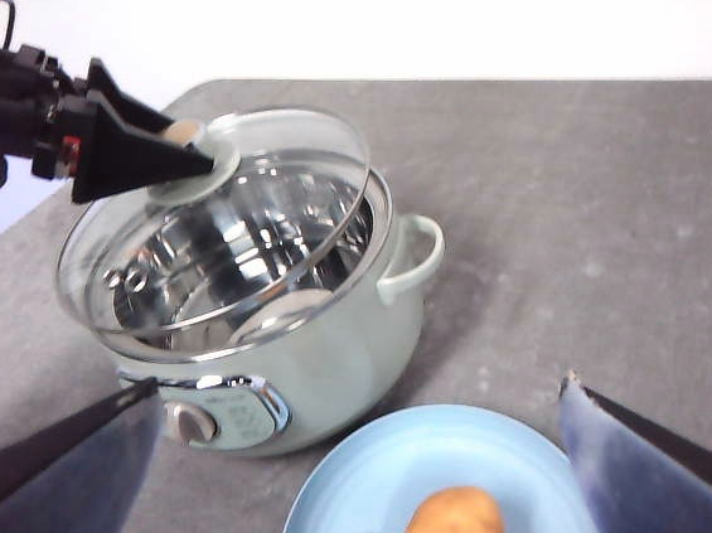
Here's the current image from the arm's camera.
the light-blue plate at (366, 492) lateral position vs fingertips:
right: 0.1 in
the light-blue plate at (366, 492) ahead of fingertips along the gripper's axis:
7.8 in
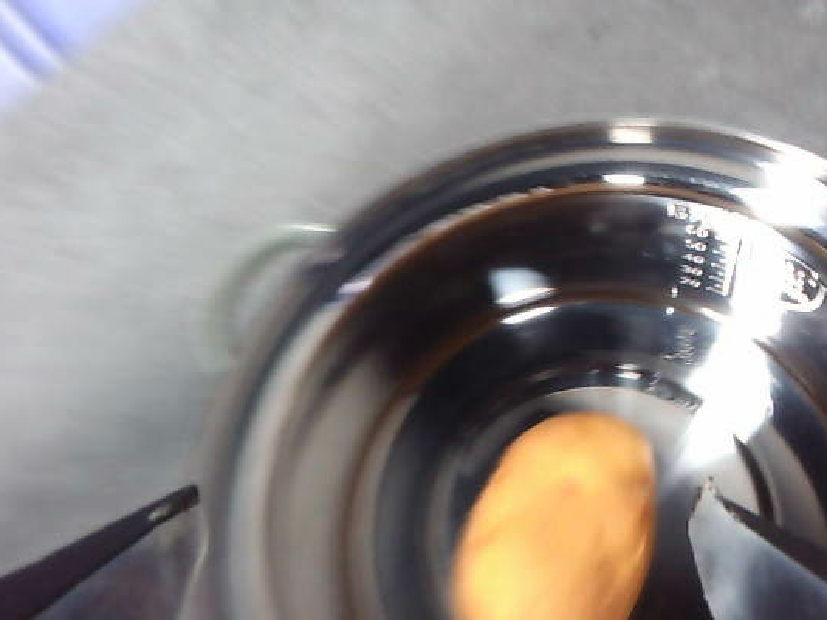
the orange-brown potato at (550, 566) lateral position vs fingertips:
right: 1.2 in
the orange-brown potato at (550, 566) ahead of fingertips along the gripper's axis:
2.4 in
